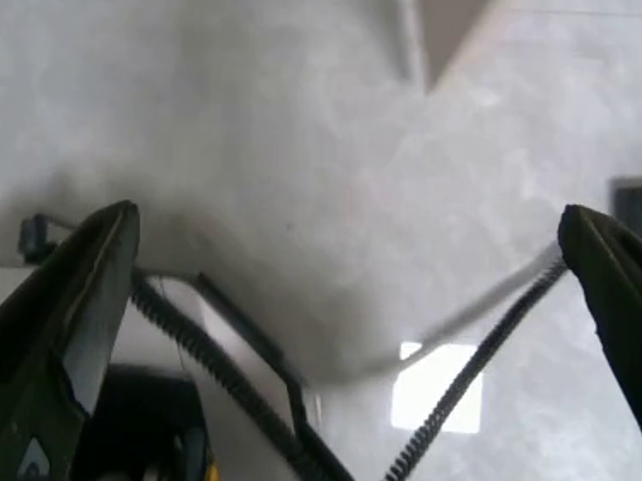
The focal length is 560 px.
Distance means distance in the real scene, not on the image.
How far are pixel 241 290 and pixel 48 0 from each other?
0.482 meters

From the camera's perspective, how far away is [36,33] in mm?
764

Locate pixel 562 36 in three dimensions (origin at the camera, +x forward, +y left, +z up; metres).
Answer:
(0.731, -0.315, 0.267)

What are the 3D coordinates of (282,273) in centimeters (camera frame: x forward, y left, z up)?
(75.7, 5.2, -4.4)

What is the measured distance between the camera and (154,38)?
758mm

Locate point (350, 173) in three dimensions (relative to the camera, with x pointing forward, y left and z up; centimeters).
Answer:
(75.0, -4.0, 9.0)

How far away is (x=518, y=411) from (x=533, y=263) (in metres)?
0.198

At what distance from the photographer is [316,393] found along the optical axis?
2.480ft

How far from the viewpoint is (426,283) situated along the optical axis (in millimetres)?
748

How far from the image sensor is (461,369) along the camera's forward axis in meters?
0.749

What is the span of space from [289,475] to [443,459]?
29.1 centimetres

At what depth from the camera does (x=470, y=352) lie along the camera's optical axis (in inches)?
29.43

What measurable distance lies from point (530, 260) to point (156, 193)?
50.7 cm

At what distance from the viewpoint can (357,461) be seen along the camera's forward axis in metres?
0.758

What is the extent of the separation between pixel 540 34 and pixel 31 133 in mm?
699

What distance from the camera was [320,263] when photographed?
75.4 cm

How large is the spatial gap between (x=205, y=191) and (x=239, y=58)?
0.186 meters

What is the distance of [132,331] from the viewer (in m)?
0.525
